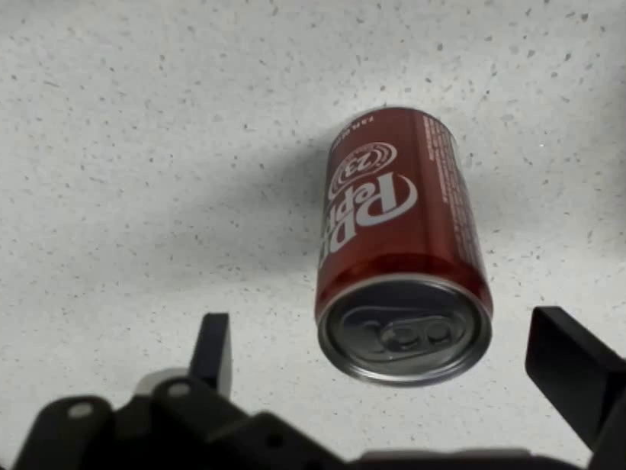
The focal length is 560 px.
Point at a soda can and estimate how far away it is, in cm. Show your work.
Location: (403, 228)
Opposite edges: (321, 246), (478, 246)
Span in pixels = 478 - 321 = 157 px
True span ≈ 5.1 cm
Distance = focal length * true span / span in pixels = 560 * 5.1 / 157 = 18.2 cm
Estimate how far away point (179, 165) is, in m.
0.267
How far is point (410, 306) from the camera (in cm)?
16.8
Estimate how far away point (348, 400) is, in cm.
38.4
